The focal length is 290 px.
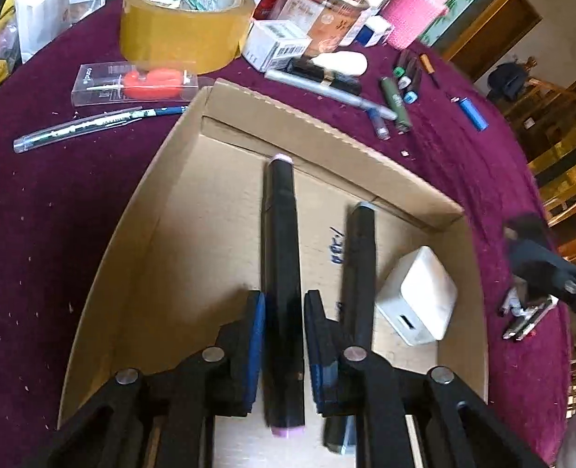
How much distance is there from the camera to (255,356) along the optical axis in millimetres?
85

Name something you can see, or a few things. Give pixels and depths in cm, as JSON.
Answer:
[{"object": "black marker", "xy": [281, 264], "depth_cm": 13.3}, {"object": "white charger cube", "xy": [418, 296], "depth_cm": 15.1}, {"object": "cardboard box", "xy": [133, 236], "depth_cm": 10.3}]

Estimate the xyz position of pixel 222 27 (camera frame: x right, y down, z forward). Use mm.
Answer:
(-46, -146, 159)

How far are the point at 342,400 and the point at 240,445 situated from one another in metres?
0.068

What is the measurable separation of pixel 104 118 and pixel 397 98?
28.6 cm

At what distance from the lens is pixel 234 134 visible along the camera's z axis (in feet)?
0.514

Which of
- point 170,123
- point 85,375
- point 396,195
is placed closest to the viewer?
point 85,375

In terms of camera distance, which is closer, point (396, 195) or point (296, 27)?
point (396, 195)

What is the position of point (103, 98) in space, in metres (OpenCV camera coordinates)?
(-0.118, -0.085, 0.138)

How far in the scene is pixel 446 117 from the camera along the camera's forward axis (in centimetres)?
36.3

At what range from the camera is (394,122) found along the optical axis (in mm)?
267

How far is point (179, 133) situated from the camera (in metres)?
0.121

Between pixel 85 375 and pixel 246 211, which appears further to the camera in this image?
pixel 246 211

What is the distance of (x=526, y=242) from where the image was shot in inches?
4.44

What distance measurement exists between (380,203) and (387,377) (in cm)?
14.3

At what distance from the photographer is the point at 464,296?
168mm

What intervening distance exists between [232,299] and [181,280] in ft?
0.082

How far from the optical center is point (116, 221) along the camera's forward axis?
123 mm
